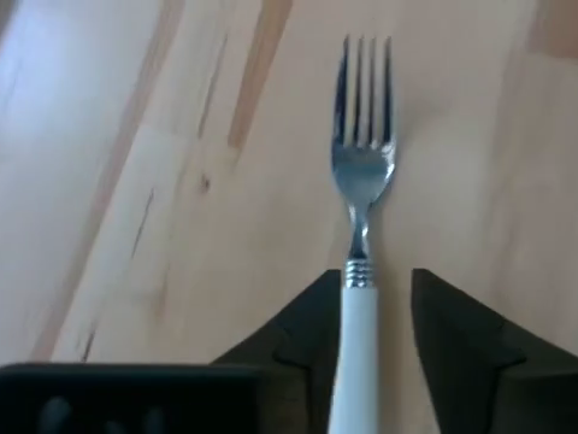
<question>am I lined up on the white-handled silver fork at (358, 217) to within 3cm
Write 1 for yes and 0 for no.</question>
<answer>1</answer>
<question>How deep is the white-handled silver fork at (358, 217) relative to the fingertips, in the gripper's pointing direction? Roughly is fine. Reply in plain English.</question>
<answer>Along the gripper's pointing direction, the white-handled silver fork at (358, 217) lies ahead of the fingertips by 3cm.</answer>
